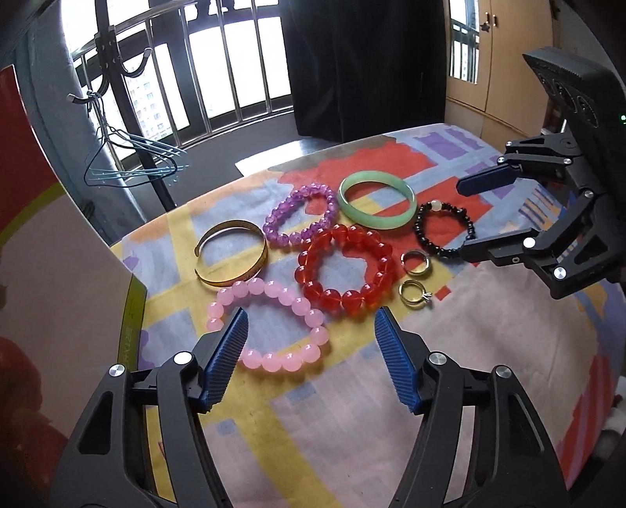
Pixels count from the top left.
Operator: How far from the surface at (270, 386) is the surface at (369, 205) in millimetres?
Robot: 170 mm
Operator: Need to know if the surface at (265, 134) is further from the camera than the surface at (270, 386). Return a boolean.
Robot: true
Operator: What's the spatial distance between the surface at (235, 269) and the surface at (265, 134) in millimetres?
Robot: 817 mm
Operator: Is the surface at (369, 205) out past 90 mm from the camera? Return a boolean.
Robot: true
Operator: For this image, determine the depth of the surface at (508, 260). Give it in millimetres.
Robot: 106 mm
